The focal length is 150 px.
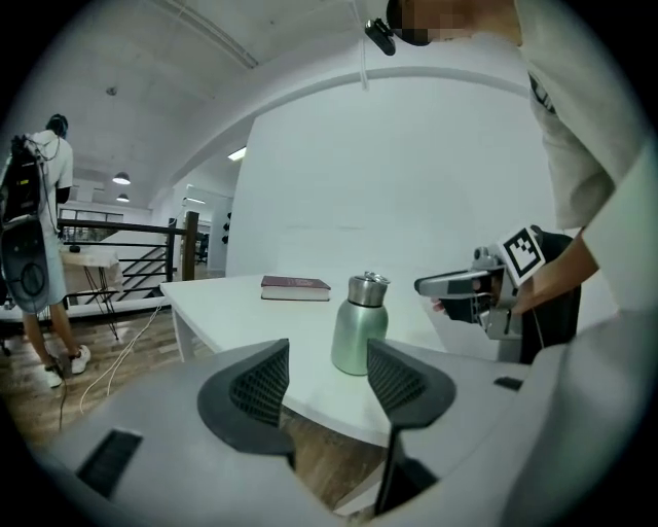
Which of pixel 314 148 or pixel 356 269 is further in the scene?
pixel 314 148

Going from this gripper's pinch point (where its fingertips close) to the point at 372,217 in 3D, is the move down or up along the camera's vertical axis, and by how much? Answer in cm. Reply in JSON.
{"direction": "up", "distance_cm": 26.7}

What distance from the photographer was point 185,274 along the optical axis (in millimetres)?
1700

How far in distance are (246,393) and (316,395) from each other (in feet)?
0.418

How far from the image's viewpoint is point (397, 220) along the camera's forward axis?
655mm

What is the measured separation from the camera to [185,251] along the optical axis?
165.6 cm

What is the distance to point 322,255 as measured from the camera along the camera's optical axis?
805mm

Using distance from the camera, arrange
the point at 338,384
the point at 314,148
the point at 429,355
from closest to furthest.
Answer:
the point at 429,355 < the point at 338,384 < the point at 314,148

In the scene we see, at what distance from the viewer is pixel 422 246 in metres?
0.614

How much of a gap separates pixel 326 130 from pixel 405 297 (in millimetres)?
1047

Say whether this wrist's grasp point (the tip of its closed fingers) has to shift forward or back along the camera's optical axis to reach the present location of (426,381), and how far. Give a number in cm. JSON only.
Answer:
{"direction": "back", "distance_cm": 5.4}

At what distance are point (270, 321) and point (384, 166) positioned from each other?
80.5cm

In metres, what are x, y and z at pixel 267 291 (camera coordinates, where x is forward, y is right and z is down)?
(0.447, -0.182, 0.087)

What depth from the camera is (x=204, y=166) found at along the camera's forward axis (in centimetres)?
312.9

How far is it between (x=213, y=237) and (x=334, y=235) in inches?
184.95

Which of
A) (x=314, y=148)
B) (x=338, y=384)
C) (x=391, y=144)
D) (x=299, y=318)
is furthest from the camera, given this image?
(x=314, y=148)

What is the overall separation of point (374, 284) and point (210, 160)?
5.210 m

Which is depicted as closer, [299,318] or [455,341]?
[299,318]

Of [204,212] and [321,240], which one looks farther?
[204,212]

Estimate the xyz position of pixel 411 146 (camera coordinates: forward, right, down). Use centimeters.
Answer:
(60.7, 41.1, -57.5)

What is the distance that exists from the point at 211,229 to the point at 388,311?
16.656ft

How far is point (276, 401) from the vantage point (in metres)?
0.086

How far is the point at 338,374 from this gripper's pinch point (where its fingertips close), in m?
0.131

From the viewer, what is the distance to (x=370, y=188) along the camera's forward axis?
2.295 ft

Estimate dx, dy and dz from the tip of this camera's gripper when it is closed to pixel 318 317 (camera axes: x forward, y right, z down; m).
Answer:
(0.270, -0.034, 0.084)

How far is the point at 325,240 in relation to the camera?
0.797 metres

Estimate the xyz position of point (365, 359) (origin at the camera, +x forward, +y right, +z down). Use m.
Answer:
(0.183, 0.049, 0.127)
